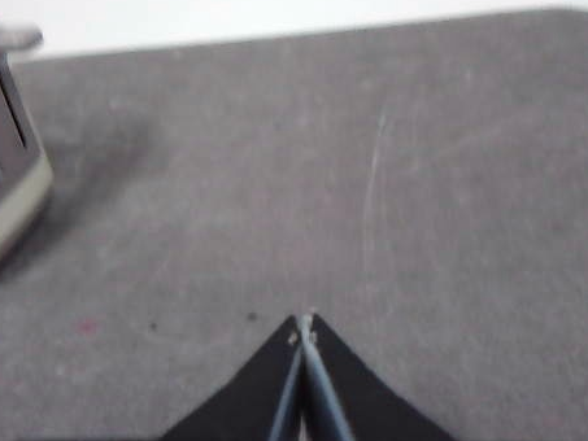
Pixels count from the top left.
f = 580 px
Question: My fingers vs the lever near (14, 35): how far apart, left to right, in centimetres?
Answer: left by 16.3 centimeters

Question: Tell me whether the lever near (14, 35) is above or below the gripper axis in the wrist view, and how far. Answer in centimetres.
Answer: up by 4.8 centimeters

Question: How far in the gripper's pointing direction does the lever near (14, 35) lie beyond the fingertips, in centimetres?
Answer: 24.3 centimeters

